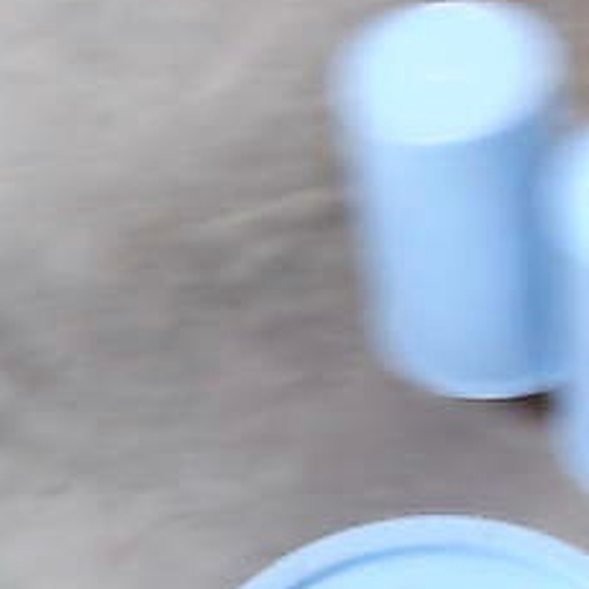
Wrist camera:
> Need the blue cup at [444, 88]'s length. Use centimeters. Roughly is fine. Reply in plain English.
It's about 12 cm long.
